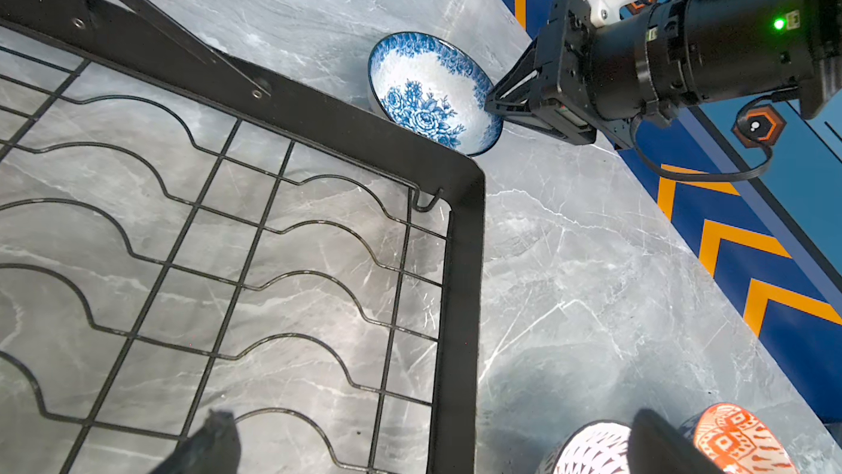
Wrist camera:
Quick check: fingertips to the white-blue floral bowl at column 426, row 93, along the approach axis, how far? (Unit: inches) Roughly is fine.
12in or so.

